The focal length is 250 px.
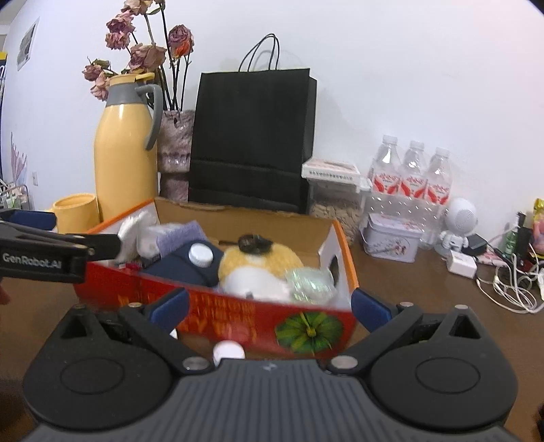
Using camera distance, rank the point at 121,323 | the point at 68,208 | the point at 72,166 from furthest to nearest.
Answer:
1. the point at 72,166
2. the point at 68,208
3. the point at 121,323

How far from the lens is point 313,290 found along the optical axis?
0.819 feet

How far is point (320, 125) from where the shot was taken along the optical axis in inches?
20.94

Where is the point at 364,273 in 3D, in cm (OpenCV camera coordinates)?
(15.1, 7.5, 38.9)

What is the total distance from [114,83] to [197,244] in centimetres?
37.5

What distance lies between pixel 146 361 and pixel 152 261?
264 mm

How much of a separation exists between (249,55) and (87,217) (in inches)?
20.12

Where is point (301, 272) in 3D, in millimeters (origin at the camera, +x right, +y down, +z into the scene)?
(32, 49, 274)

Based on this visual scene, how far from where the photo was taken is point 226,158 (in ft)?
1.67

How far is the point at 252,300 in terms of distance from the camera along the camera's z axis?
20.1 centimetres

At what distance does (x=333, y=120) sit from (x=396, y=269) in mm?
344

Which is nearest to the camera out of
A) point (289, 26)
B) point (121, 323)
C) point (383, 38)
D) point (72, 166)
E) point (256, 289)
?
point (121, 323)

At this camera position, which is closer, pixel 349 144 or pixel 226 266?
pixel 226 266

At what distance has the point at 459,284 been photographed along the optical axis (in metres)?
0.36

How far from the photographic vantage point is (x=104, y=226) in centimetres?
30.1

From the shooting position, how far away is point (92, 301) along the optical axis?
0.803ft

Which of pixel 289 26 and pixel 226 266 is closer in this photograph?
pixel 226 266

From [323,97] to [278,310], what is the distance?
48.5cm

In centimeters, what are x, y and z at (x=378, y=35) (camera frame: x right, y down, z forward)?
(24.2, -43.5, 41.3)

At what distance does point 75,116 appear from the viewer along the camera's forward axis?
768mm

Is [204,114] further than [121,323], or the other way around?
[204,114]

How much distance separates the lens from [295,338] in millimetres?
212

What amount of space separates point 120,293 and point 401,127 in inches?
23.09
